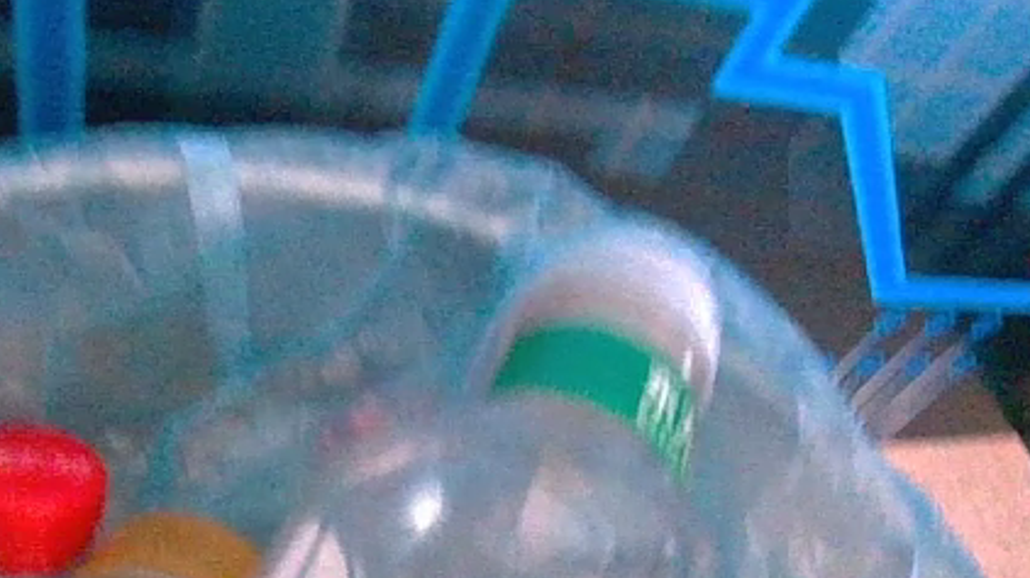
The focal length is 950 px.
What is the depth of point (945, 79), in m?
0.354
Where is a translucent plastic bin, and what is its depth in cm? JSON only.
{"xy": [89, 284], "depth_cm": 17.7}
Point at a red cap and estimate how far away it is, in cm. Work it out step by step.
Position in the image: (23, 486)
Edges: (24, 423), (24, 574)
Size in pixels = 574 - 423 = 151 px
Physical size ~ 3.1 cm
Depth = focal length * physical size / size in pixels = 950 * 3.1 / 151 = 19.5 cm
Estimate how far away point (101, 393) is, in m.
0.198
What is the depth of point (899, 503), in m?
0.172
